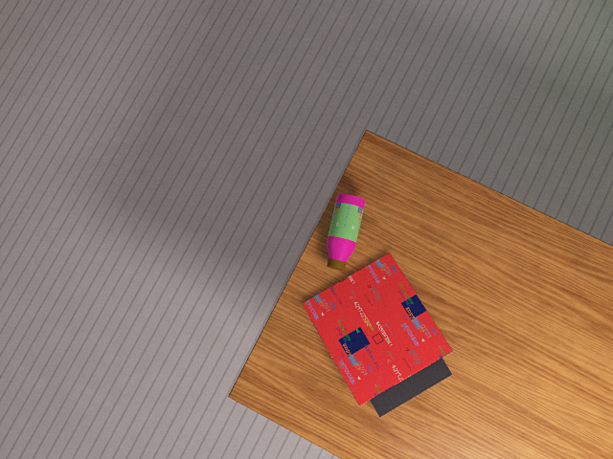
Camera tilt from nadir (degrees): 9
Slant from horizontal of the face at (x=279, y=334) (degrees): 0
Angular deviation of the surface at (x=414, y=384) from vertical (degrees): 90
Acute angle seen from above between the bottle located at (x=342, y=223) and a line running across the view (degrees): 77
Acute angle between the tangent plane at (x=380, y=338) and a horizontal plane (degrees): 10
